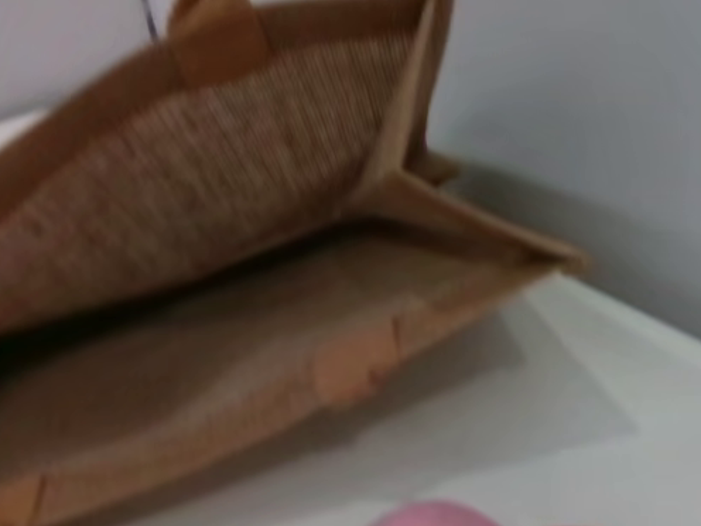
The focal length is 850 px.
If I'm looking through this camera, how far away is the handbag at (x=212, y=190), in millimetres?
=> Roughly 429 mm.
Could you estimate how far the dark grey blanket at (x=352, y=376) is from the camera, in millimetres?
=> No dark grey blanket in view.
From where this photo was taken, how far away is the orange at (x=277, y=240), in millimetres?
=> Not visible.
